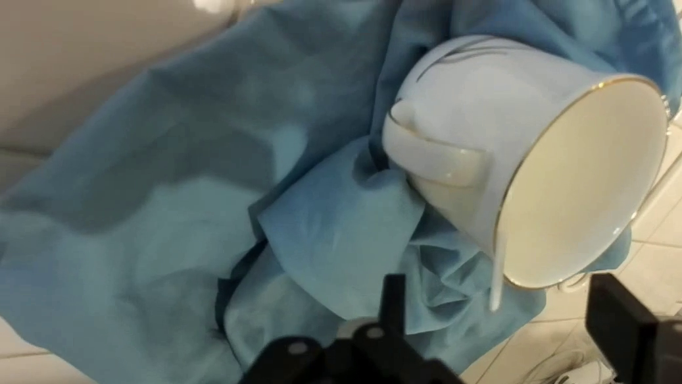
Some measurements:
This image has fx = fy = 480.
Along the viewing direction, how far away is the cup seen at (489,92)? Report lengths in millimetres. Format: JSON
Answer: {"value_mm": 175}
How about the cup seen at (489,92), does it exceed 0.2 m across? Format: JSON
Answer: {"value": false}
